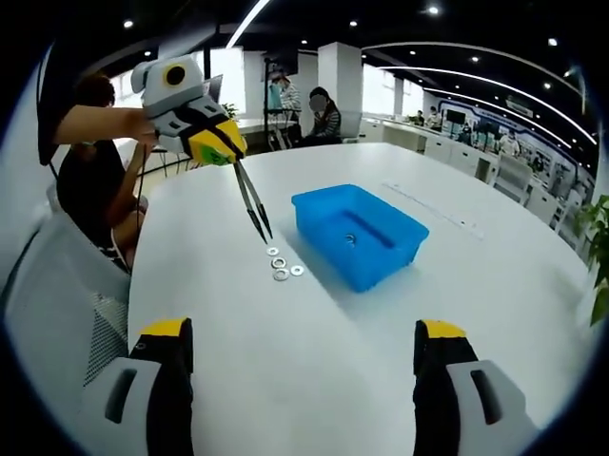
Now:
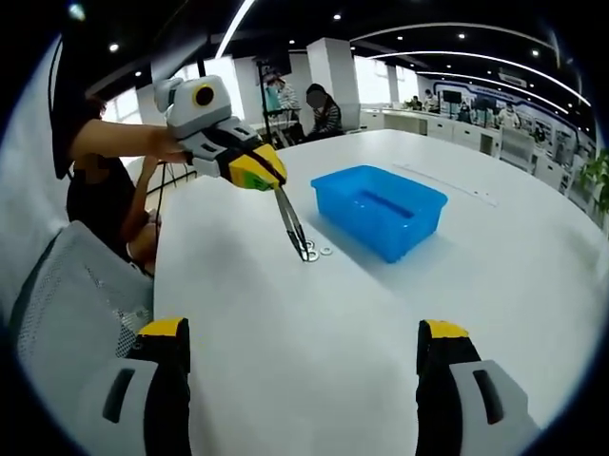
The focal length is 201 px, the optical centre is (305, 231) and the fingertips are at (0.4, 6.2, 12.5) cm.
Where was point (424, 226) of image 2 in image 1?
[400, 257]
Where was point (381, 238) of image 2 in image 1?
[353, 266]
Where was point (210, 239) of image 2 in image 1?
[189, 240]
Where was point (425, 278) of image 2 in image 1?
[393, 312]
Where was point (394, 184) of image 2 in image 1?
[377, 209]
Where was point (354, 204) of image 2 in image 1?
[333, 225]
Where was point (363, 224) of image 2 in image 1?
[337, 248]
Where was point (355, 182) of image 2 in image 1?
[337, 202]
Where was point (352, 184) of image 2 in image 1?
[334, 204]
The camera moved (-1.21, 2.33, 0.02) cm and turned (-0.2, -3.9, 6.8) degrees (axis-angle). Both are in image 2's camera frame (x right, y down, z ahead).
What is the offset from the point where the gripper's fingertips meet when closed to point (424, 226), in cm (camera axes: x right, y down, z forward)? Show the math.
In image 1: (400, 257)
Lens distortion: too large to triangulate
Depth by eye: about 20.8 cm
Right of the camera: about 14.1 cm
Down from the camera: about -0.6 cm
Offset = (right, down, depth) - fingertips = (14.1, -0.6, 20.8) - (0.4, 6.2, 12.5) = (13.7, -6.8, 8.3) cm
Between the fingers? no
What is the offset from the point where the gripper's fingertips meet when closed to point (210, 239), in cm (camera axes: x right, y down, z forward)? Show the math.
In image 1: (189, 240)
Lens distortion: too large to triangulate
Depth by eye: about 29.6 cm
Right of the camera: about -15.2 cm
Down from the camera: about 1.3 cm
Offset = (right, down, depth) - fingertips = (-15.2, 1.3, 29.6) - (0.4, 6.2, 12.5) = (-15.6, -4.9, 17.1) cm
Between the fingers? no
